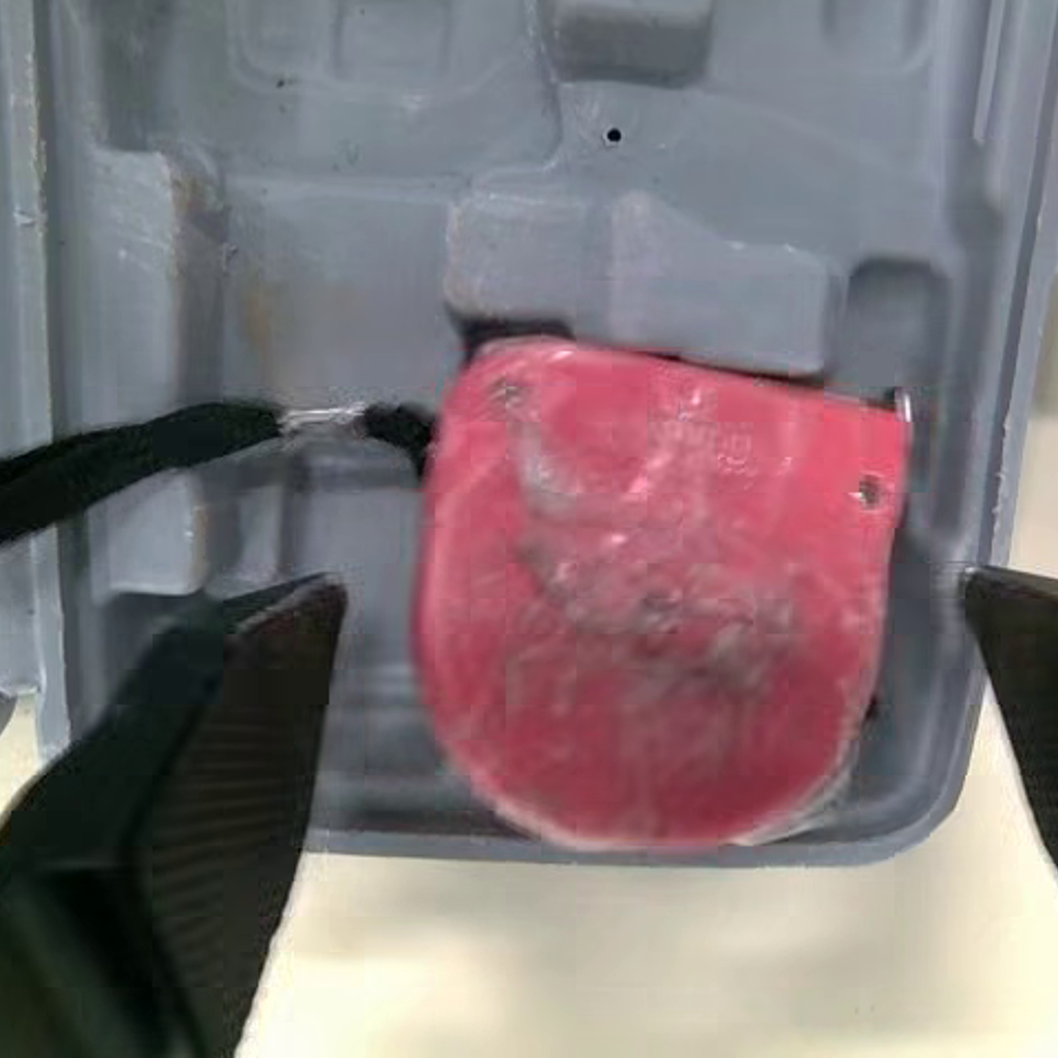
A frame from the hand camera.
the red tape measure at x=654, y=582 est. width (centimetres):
5.3
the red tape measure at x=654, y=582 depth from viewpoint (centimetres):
9.6
